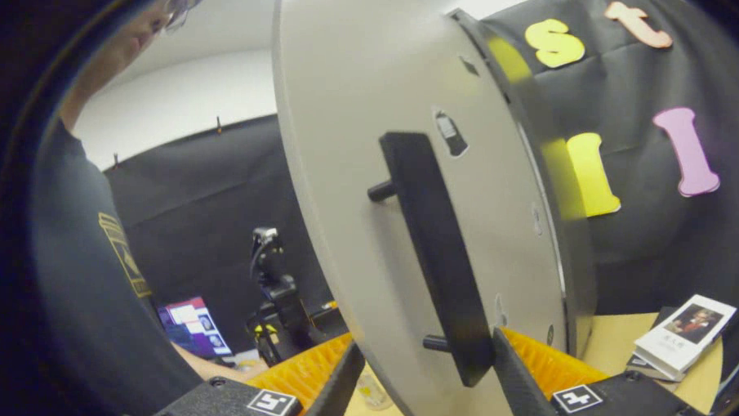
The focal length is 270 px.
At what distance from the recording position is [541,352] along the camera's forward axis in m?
0.086

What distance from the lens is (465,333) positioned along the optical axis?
0.343 ft

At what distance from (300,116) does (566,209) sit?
409mm

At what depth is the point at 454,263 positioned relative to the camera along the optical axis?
4.47 inches

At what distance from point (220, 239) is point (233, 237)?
0.313ft

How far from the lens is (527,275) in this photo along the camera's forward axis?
0.226m

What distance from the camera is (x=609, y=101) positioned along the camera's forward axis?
1.489ft

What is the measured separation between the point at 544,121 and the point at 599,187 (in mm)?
360

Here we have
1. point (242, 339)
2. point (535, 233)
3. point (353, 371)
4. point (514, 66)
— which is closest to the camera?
point (353, 371)

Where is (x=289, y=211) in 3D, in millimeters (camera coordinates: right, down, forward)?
(-349, 10, 1099)

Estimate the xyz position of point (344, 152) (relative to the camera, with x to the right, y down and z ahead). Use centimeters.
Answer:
(-1.3, -3.1, 12.7)

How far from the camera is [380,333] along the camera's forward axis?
110 mm

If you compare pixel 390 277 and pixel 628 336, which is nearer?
pixel 390 277

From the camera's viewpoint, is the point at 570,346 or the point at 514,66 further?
the point at 514,66

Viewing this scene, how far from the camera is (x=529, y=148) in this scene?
0.324 metres

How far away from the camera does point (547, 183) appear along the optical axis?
308mm

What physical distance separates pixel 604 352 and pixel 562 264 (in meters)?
0.394

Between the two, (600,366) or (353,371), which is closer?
(353,371)

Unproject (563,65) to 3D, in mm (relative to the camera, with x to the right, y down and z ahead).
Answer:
(577, -558, 551)

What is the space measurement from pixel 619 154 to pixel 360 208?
785 millimetres

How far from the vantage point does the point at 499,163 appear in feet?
0.792

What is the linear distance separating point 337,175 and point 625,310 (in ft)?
2.978

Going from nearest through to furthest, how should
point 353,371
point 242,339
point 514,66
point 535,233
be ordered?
point 353,371 → point 535,233 → point 514,66 → point 242,339
